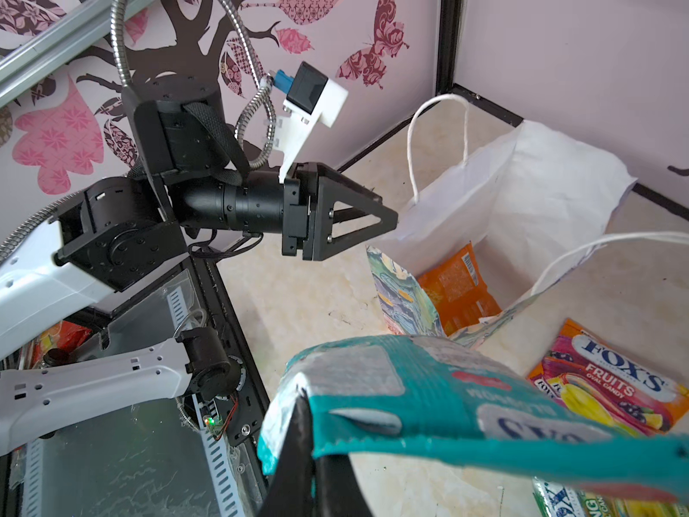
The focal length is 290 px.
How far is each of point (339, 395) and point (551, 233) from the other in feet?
1.312

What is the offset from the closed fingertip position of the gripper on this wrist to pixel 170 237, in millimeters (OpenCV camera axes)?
(-137, -63, 137)

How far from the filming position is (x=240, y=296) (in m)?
0.608

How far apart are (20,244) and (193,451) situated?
42.5 cm

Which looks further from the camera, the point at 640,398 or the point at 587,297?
the point at 587,297

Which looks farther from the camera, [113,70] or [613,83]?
[613,83]

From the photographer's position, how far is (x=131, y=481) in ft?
1.583

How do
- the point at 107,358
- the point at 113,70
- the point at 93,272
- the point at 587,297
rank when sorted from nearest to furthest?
the point at 93,272 < the point at 107,358 < the point at 113,70 < the point at 587,297

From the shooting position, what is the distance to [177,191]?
0.245m

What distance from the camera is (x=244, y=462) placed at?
0.465 m

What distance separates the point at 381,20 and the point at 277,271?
0.527m

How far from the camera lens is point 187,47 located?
418mm

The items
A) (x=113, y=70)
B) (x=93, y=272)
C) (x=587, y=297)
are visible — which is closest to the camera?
(x=93, y=272)

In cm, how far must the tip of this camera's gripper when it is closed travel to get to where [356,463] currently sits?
42.4

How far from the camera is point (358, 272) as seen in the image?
0.580 m

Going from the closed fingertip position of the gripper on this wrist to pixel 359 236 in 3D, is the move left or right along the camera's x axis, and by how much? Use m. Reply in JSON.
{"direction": "right", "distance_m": 0.024}

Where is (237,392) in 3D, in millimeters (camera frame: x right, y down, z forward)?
(-194, 222, 506)

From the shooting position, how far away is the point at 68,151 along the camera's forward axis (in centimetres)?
41.2

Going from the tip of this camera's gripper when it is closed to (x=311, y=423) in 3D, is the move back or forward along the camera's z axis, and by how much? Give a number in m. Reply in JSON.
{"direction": "back", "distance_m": 0.017}

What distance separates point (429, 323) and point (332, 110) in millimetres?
198

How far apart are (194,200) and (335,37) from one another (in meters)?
0.475

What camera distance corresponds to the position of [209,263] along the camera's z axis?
0.663 meters

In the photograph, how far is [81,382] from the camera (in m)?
0.308

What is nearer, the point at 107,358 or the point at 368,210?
the point at 368,210

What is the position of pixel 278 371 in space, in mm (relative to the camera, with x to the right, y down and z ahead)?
(-123, 190, 524)

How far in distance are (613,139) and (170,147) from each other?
0.718m

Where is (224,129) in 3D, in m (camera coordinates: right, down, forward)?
(-0.093, -0.093, 0.210)
